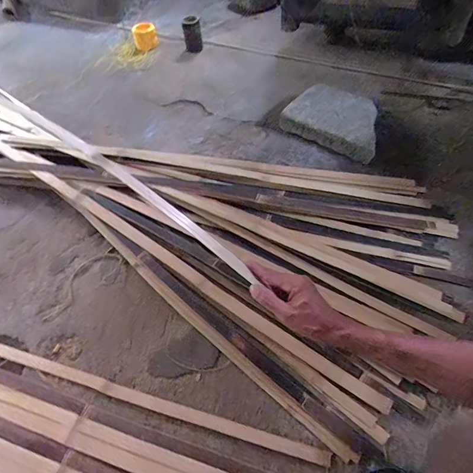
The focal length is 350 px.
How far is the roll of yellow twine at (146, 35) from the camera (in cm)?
148.9
